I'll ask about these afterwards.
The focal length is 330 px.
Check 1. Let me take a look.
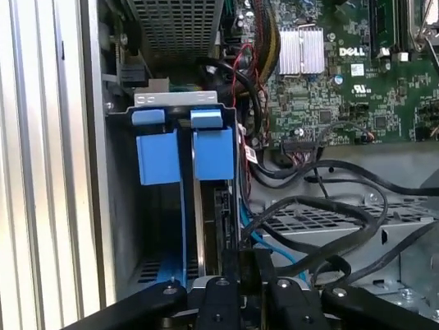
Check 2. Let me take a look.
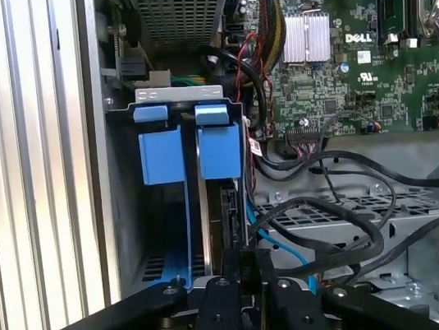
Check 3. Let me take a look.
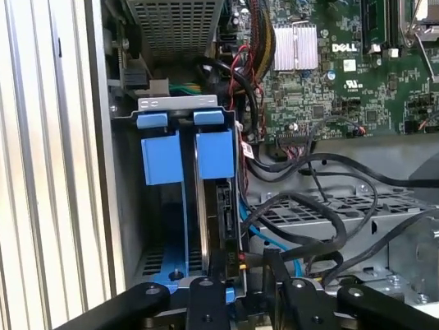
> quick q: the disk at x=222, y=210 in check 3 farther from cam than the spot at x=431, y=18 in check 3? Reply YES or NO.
NO.
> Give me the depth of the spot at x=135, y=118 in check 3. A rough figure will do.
Roughly 18 centimetres from the viewpoint.
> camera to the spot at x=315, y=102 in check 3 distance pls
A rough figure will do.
About 33 centimetres.
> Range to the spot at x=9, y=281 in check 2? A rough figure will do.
31 centimetres.
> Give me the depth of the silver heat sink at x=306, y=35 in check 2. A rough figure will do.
That's 30 centimetres.
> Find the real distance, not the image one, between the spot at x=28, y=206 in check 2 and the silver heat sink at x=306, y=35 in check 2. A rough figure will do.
Just about 31 centimetres.
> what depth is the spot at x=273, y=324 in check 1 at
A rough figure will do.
10 centimetres from the camera.
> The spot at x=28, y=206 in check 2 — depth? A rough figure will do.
31 centimetres, roughly.
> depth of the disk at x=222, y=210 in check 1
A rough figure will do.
It's 18 centimetres away.
